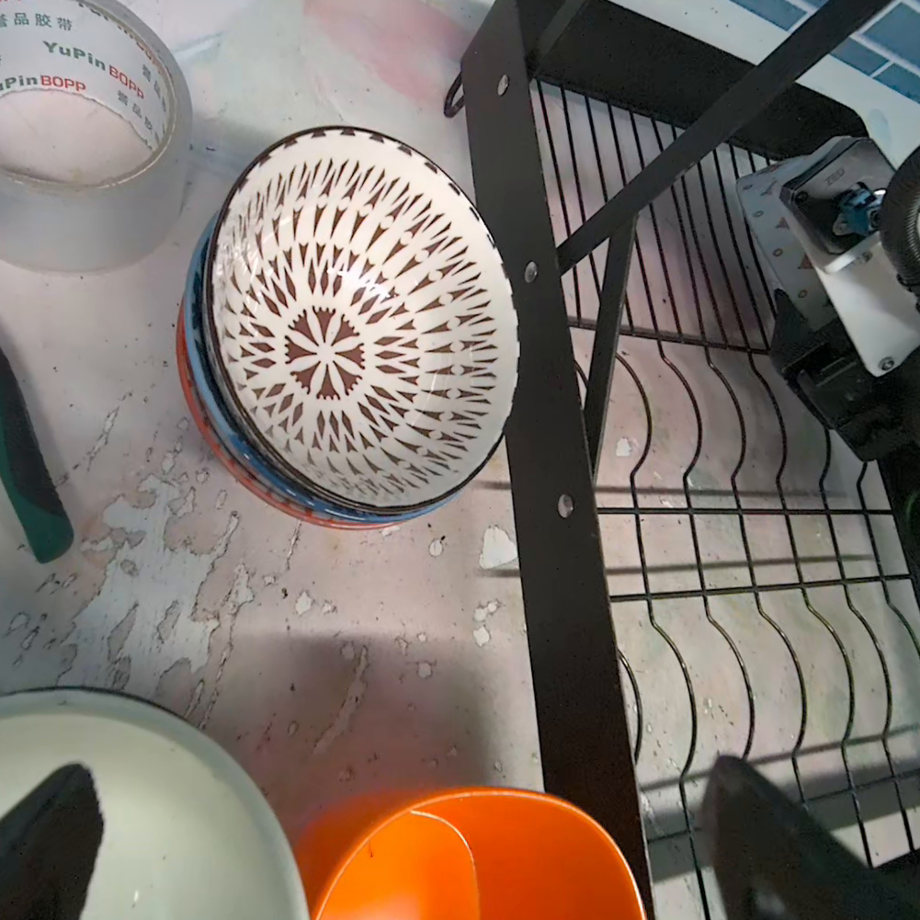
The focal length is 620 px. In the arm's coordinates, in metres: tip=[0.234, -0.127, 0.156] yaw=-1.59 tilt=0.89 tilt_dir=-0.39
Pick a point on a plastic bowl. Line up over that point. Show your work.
Plastic bowl: at (471, 868)
Spot straight below the gripper: (215, 720)
Error right in the picture ≈ 0.102 m
Error up in the picture ≈ -0.053 m
Picture right, in the arm's axes = (cos(yaw), sin(yaw)) = (cos(-1.59), sin(-1.59)) = (-0.019, -1.000)
Picture up, in the arm's axes = (-sin(yaw), cos(yaw)) = (1.000, -0.019)
Move = error right · picture right + error up · picture up = 0.102 · (-0.019, -1.000) + (-0.053) · (1.000, -0.019) = (-0.055, -0.101) m
New position = tip + move = (0.234, -0.127) + (-0.055, -0.101) = (0.179, -0.228) m
Length of the move = √((-0.055)² + (-0.101)²) = 0.115 m
Lined up to begin with (within 0.02 m)? 0.115 ≥ 0.02, so no
